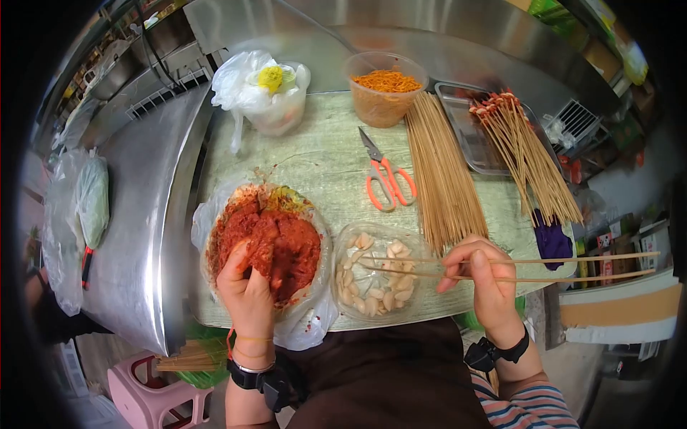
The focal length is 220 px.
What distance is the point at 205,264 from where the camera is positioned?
0.987 feet

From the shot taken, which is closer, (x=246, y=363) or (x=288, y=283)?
(x=246, y=363)

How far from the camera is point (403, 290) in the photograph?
0.34 m

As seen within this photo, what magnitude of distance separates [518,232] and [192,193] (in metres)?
0.72

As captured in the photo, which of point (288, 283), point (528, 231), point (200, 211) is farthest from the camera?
point (528, 231)

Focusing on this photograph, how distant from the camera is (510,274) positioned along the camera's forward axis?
0.17 meters

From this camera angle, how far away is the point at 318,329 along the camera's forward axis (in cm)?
32.6

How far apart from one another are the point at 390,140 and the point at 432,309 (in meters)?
0.35

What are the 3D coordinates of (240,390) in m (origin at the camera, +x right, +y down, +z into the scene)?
(-0.152, 0.220, 0.205)

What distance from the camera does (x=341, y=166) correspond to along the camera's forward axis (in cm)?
42.5

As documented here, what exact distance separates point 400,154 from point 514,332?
15.11 inches

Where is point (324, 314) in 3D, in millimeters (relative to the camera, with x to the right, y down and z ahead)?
(-46, 137, 326)

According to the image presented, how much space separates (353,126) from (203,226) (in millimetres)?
378

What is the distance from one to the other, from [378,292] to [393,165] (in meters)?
0.25

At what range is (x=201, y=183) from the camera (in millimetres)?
414

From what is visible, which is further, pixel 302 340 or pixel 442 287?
pixel 302 340

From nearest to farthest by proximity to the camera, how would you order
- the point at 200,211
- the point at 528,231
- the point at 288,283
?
the point at 288,283, the point at 200,211, the point at 528,231

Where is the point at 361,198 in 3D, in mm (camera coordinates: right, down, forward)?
(15, -53, 408)

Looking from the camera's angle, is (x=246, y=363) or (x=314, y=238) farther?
(x=314, y=238)

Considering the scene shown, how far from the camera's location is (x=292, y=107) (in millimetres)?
388

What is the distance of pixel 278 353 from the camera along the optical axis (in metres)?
0.40

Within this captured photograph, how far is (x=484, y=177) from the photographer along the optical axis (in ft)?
1.43

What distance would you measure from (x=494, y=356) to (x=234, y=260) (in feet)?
1.18
